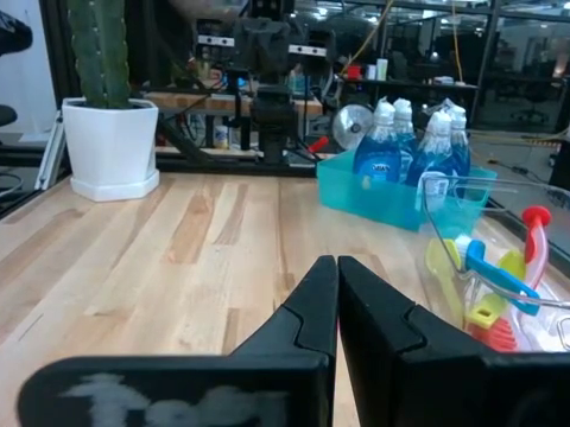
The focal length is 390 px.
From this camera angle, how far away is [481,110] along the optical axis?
13.099ft

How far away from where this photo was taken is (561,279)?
17.28 inches

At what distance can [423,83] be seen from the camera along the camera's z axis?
3805 mm

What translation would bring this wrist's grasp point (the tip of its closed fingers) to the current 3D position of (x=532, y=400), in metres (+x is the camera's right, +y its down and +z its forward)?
(0.006, -0.001, -0.074)

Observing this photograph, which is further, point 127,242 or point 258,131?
point 258,131

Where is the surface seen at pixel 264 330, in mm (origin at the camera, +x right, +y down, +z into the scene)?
(-3, 20, 66)

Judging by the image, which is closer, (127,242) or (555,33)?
(127,242)

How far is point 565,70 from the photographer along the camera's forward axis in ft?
12.217

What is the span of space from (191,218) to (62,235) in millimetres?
159

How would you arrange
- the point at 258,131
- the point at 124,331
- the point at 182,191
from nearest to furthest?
the point at 124,331 → the point at 182,191 → the point at 258,131

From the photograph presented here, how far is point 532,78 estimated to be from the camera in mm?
3802

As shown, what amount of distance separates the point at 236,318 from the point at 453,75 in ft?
13.440

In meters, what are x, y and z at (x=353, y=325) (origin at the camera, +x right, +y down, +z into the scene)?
(0.015, 0.025, 0.085)

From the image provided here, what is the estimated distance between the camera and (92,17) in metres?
0.524

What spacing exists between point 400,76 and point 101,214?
12.333 feet

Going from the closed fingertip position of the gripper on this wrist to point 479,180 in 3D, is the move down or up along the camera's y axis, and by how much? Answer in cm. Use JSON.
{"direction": "up", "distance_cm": 6.4}

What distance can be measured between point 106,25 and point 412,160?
1.513ft

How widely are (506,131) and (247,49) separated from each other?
433.9 centimetres

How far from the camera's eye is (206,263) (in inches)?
17.55

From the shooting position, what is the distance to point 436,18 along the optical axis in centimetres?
358.6

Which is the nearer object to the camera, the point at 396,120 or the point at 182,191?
the point at 396,120

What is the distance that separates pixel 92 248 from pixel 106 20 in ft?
1.019

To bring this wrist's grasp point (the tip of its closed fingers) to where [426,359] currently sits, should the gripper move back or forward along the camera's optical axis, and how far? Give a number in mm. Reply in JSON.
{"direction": "back", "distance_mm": 54}

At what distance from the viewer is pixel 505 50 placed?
374.9 cm

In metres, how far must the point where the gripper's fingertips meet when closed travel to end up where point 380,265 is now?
0.366

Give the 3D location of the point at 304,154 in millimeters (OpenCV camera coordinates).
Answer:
(40, -117, 775)

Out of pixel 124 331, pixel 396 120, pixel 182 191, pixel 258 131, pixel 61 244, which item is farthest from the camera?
pixel 258 131
